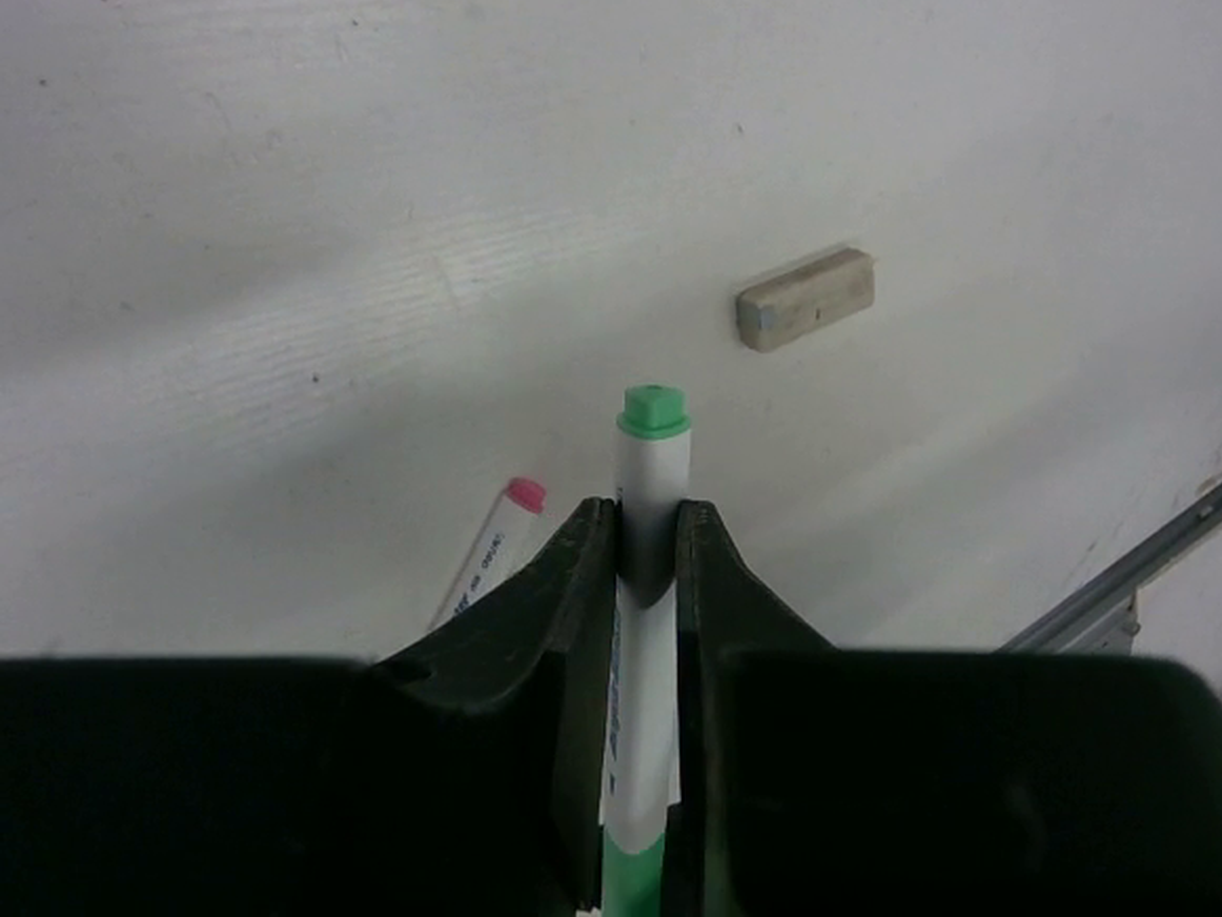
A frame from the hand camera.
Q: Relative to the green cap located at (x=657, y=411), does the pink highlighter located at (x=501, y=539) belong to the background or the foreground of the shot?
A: the background
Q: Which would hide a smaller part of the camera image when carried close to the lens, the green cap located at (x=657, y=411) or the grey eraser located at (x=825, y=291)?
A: the green cap
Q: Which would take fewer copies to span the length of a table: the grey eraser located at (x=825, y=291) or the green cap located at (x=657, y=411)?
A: the grey eraser
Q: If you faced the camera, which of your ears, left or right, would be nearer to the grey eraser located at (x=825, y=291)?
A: left
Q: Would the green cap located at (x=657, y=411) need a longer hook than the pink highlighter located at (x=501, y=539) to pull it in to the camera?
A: no
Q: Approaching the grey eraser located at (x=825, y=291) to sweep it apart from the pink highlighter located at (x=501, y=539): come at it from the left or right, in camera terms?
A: left
